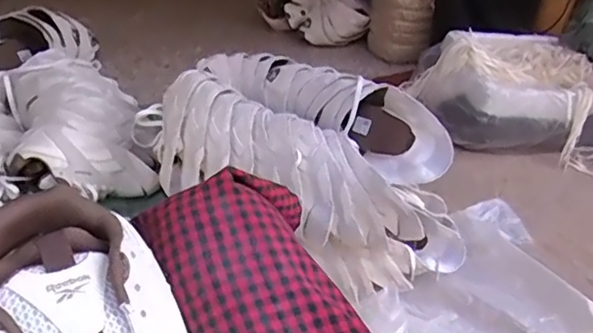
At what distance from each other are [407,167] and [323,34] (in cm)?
76.7

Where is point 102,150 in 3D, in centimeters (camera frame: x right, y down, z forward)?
(-30.7, -2.6, 92.1)

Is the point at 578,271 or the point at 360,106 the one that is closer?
the point at 360,106

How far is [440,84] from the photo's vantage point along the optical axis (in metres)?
1.241

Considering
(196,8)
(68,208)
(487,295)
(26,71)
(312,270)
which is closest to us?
(68,208)

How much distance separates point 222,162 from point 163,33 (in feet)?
3.230

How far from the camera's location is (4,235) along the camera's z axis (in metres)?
0.326

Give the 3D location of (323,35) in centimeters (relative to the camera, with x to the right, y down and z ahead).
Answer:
(7.4, -36.3, 159.2)

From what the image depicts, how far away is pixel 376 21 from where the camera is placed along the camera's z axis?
5.071 feet

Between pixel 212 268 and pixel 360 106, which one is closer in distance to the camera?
pixel 212 268

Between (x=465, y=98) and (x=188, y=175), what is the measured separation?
0.654 meters

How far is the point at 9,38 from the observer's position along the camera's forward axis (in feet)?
4.163

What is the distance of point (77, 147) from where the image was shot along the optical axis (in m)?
0.896

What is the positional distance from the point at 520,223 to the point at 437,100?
32.3cm

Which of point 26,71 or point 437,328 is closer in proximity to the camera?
point 437,328

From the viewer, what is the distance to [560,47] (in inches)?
51.59

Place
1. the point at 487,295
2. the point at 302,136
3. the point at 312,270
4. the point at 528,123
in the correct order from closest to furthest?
1. the point at 312,270
2. the point at 302,136
3. the point at 487,295
4. the point at 528,123

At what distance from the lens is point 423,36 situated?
150.2 centimetres

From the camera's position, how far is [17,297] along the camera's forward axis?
0.302 meters

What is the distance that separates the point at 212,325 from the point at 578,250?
3.122 feet

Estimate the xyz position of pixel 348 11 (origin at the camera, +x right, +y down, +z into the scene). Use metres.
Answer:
(0.148, -0.435, 1.608)

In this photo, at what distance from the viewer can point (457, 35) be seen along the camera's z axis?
1276mm

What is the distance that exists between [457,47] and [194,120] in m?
0.662
